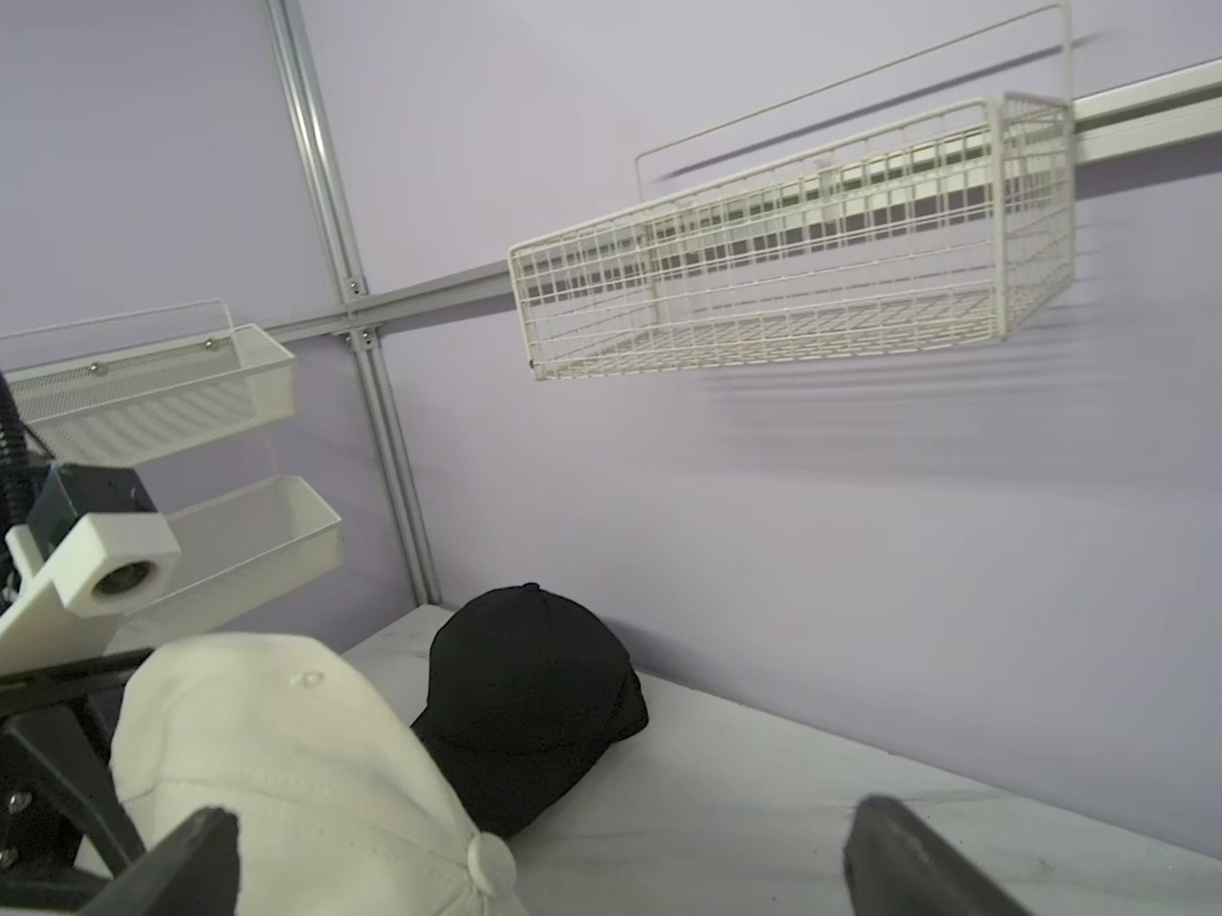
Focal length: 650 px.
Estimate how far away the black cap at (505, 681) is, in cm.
53.6
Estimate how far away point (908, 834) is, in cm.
8.3
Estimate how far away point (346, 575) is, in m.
0.896
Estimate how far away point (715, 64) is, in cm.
44.8
